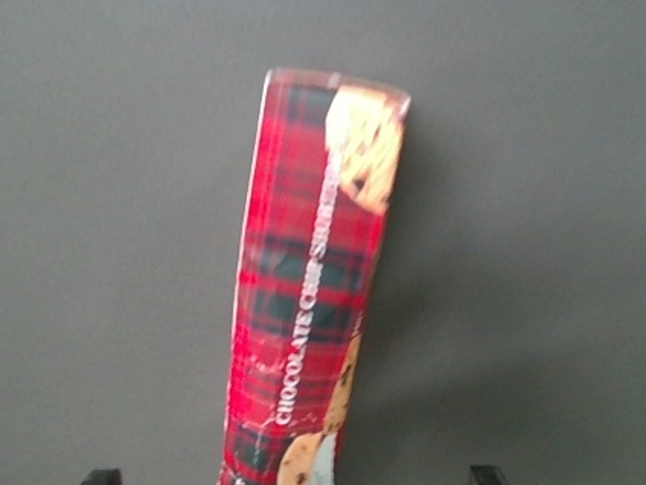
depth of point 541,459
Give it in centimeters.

Approx. 27.7 centimeters

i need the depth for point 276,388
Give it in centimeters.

Approx. 19.3 centimeters

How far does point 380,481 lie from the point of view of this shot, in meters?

Approx. 0.283 meters

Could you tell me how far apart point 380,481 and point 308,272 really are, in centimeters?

Approx. 15.1 centimeters

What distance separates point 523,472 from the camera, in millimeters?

Approx. 278 millimeters

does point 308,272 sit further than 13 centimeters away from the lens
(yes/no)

Yes

